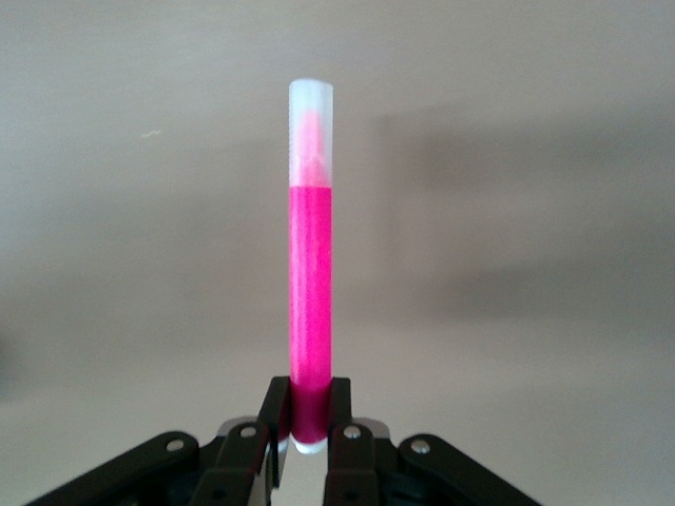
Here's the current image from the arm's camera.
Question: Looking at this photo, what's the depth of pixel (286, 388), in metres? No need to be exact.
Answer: Around 0.15 metres.

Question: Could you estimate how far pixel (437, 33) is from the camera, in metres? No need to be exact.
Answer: Around 0.21 metres.

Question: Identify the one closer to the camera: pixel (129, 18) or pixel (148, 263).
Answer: Pixel (129, 18).

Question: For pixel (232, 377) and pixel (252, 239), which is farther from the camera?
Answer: Pixel (232, 377).

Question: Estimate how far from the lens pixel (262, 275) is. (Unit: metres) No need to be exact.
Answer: Around 0.28 metres.

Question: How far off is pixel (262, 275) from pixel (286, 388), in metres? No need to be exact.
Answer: Around 0.14 metres.

